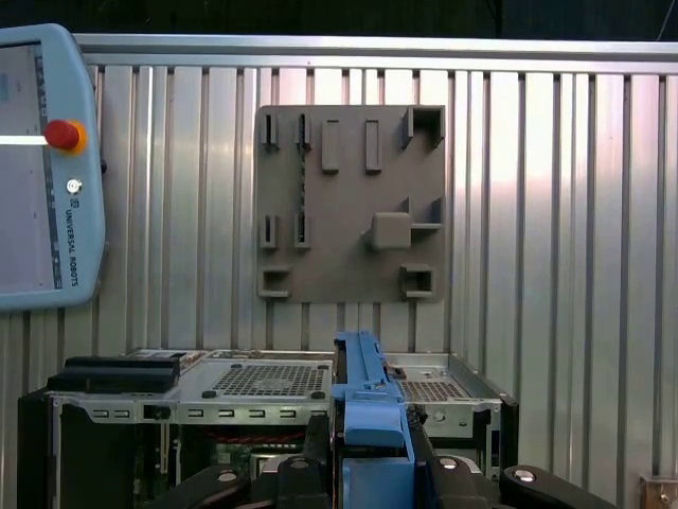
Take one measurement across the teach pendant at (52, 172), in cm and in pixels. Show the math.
Actual size ≈ 28.9 cm
Opposite edges: (52, 24), (52, 306)
Apparent size = 306 - 24 = 282 px
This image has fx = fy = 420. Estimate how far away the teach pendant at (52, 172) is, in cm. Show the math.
Depth = focal length × actual size / apparent size = 420 × 28.9 / 282 = 43.0 cm
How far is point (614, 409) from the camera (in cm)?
46.7
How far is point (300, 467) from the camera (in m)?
0.106
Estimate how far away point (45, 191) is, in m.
0.432
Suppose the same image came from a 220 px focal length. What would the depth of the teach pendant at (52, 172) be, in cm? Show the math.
Depth = focal length × actual size / apparent size = 220 × 28.9 / 282 = 22.5 cm
